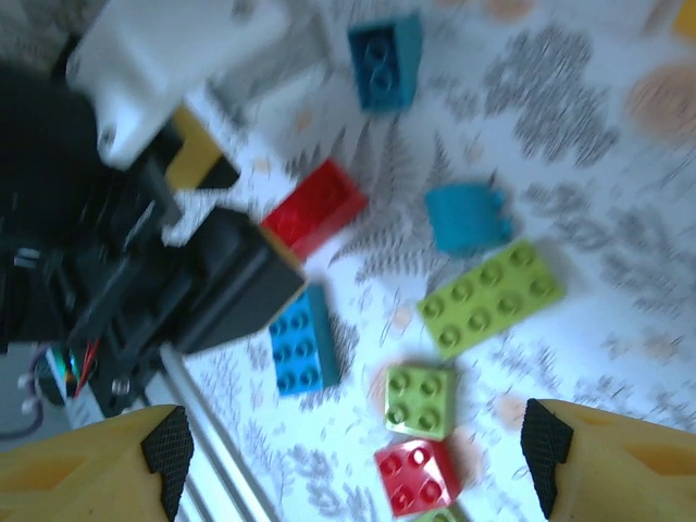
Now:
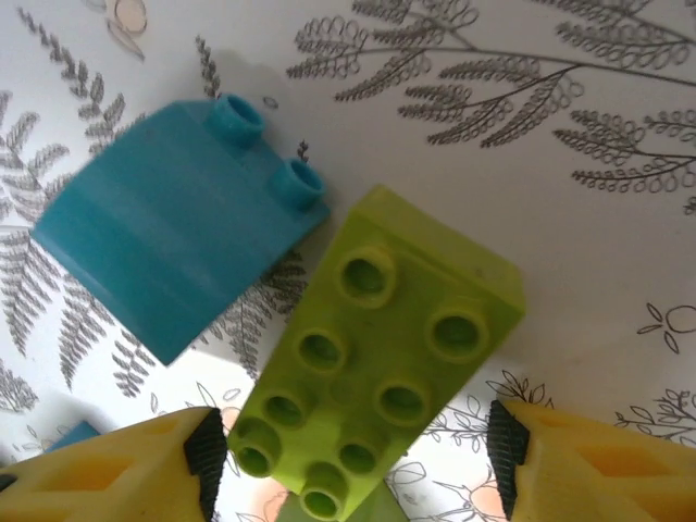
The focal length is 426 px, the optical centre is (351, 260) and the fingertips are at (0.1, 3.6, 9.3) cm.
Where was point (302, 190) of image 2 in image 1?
[505, 231]
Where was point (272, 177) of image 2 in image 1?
[499, 222]
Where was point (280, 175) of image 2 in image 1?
[501, 223]
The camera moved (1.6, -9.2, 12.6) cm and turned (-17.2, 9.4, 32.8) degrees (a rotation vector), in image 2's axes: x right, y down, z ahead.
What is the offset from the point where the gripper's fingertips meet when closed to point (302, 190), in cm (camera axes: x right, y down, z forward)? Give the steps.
Match in image 1: (505, 231)
Lens distortion: small
Without the rotation = (505, 231) rotated by (17.2, -9.4, -32.8) degrees = (365, 40)
Shift in y = 40 − 190 = -150 px
Pixels from centre = 40 − 260 = -220 px
Depth = (focal length × move down − pixels from centre × move ahead) / shift = (426 × (-9.2) − (-220) × 12.6) / (-150) = (-3919.2 − (-2772)) / (-150) = -1147.2 / (-150) = 7.6 cm
Right of the camera = (x − centre x) × depth / focal length = (302 − 351) × 7.6 / 426 = -0.9 cm
Down from the camera = (y − centre y) × depth / focal length = (190 − 260) × 7.6 / 426 = -1.2 cm
From the fingertips = (right, down, depth) − fingertips = (-0.9, -1.2, 7.6) − (0.1, 3.6, 9.3) = (-1.0, -4.8, -1.7) cm
Would closing now pinch that exact spot? no
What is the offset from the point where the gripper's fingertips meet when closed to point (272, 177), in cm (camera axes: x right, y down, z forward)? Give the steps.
Match in image 1: (499, 222)
Lens distortion: small
Without the rotation = (499, 222) rotated by (17.2, -9.4, -32.8) degrees = (355, 34)
Shift in y = 34 − 177 = -143 px
Pixels from centre = 34 − 260 = -226 px
Depth = (focal length × move down − pixels from centre × move ahead) / shift = (426 × (-9.2) − (-226) × 12.6) / (-143) = (-3919.2 − (-2847.6)) / (-143) = -1071.6 / (-143) = 7.5 cm
Right of the camera = (x − centre x) × depth / focal length = (272 − 351) × 7.5 / 426 = -1.4 cm
Down from the camera = (y − centre y) × depth / focal length = (177 − 260) × 7.5 / 426 = -1.5 cm
From the fingertips = (right, down, depth) − fingertips = (-1.4, -1.5, 7.5) − (0.1, 3.6, 9.3) = (-1.5, -5.1, -1.8) cm
Would closing now pinch that exact spot? no
